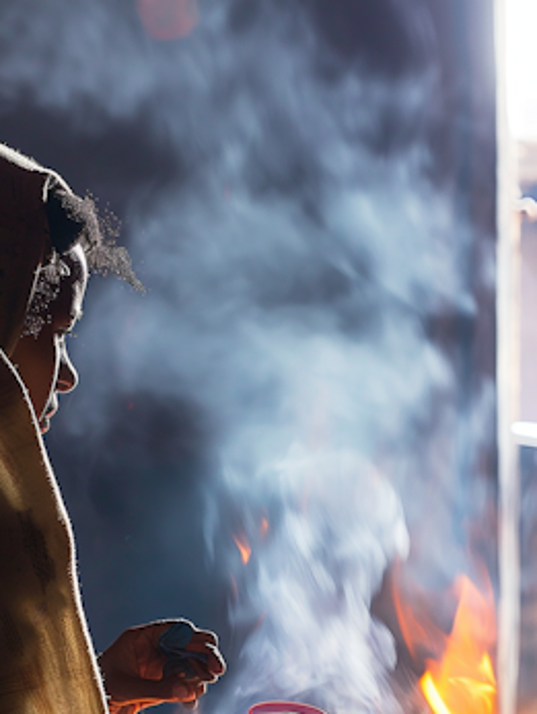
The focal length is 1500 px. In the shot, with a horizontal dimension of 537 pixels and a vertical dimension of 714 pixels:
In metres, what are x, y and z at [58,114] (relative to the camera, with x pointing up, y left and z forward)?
(1.13, 0.98, 7.12)

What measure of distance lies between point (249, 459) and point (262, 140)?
5.21 feet

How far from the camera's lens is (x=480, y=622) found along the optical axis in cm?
751

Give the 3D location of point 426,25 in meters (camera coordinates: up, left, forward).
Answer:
(1.68, -0.80, 7.88)

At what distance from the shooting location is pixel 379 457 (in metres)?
7.59

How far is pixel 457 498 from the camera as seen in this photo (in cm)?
763

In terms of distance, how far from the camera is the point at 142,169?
7271 mm

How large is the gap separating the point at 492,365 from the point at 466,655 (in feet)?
4.85

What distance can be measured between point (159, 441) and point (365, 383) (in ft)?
3.85

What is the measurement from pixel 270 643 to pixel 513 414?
1.78m

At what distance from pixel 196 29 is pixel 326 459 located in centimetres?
220

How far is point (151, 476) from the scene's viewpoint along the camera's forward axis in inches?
277

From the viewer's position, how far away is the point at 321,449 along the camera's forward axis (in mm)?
7492

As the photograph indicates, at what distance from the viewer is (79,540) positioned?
689 centimetres

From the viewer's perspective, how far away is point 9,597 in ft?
7.46

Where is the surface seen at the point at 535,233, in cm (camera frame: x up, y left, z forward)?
(96, -210, 1203)

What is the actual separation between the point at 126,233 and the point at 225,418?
100 cm

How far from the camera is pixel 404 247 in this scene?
7.75m
